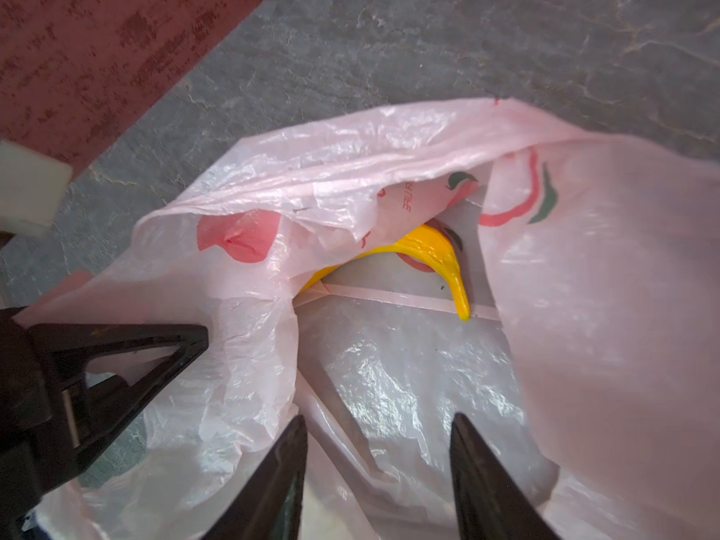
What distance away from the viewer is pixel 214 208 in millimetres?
149

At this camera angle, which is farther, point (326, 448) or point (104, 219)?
point (104, 219)

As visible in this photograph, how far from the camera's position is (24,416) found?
0.370 feet

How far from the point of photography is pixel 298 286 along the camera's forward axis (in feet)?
0.652

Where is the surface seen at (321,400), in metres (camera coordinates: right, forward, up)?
(-0.031, 0.257, -0.101)

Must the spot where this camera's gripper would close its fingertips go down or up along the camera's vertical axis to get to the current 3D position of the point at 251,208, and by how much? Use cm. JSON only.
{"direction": "up", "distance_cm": 7.6}

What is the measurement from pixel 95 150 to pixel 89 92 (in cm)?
7.5

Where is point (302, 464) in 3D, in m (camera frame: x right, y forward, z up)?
(-0.017, 0.093, -0.054)

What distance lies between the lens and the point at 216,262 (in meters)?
0.184

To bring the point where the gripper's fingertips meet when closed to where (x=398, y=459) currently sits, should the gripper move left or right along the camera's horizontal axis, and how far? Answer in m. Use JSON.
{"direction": "right", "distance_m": 0.027}

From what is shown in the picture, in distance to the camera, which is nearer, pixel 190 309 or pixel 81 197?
pixel 190 309

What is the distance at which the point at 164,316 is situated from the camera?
18.5 centimetres

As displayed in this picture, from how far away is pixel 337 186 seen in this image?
0.425 ft

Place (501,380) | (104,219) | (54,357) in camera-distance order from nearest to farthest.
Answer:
1. (54,357)
2. (501,380)
3. (104,219)

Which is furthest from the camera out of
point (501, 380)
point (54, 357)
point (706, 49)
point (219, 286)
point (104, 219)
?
point (104, 219)

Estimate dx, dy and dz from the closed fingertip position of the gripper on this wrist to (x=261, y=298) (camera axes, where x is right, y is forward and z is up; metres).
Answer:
(-0.065, 0.101, 0.031)

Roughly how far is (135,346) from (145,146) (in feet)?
1.027

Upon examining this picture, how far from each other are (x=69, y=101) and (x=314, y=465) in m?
0.477

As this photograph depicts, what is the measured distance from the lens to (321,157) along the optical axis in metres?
0.142

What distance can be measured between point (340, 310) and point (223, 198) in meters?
0.148

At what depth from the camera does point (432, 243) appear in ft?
0.788

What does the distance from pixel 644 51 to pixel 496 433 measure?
0.343 metres

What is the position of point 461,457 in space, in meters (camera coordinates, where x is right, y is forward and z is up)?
(0.028, 0.082, -0.048)

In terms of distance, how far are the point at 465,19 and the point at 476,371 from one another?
33.6 cm

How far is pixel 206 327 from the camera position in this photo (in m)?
0.199

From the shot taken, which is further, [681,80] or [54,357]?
[681,80]

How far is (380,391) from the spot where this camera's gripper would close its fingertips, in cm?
15.9
